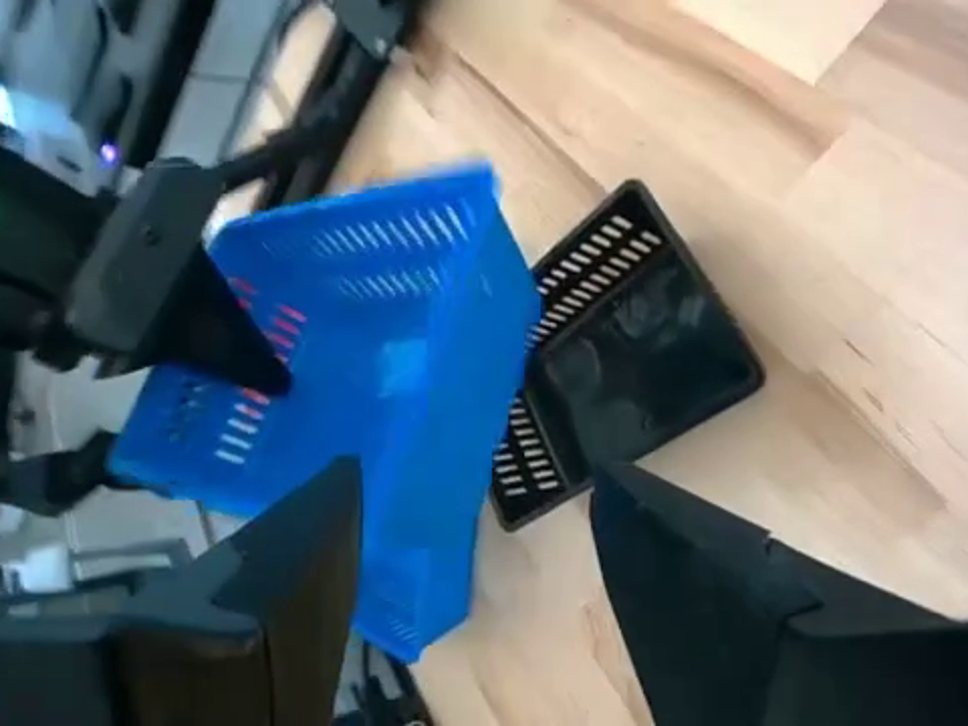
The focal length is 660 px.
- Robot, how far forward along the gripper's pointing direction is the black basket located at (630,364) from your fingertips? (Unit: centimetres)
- 23.8 centimetres
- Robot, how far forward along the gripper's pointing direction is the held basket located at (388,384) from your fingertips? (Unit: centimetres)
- 18.5 centimetres
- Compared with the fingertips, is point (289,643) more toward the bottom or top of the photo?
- bottom
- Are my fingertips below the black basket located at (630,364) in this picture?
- yes
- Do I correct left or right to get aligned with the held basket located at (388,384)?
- left
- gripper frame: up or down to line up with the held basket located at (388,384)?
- down
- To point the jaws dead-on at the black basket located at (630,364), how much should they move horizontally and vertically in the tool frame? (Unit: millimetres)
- right: 101 millimetres, down: 67 millimetres
